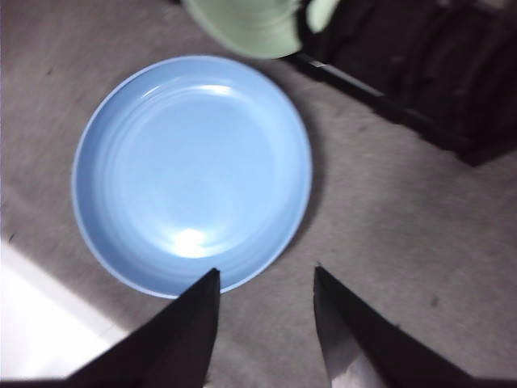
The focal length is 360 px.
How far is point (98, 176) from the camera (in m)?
0.322
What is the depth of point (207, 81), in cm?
32.3
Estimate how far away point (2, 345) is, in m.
0.328
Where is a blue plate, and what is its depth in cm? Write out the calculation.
Position in the image: (190, 174)
Opposite edges: (71, 189), (311, 162)
Size in the image = √((311 - 71)² + (189 - 162)²) = 242 px
Real size ≈ 20.2 cm
Distance = focal length × real size / size in the image = 360 × 20.2 / 242 = 30.0 cm
